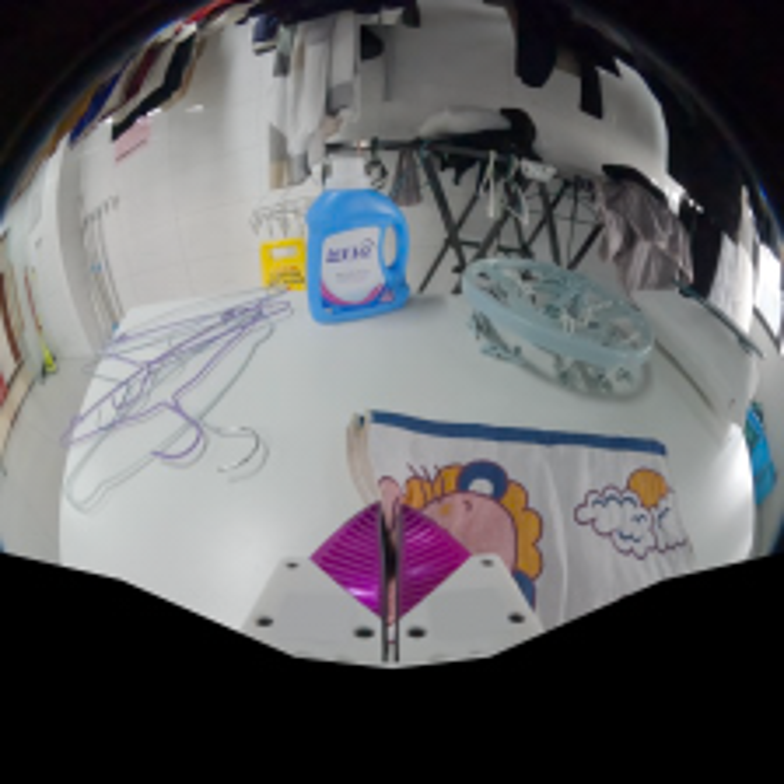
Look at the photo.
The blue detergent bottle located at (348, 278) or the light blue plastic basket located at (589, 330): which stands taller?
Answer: the blue detergent bottle
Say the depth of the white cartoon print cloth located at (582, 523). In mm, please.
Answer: about 194 millimeters
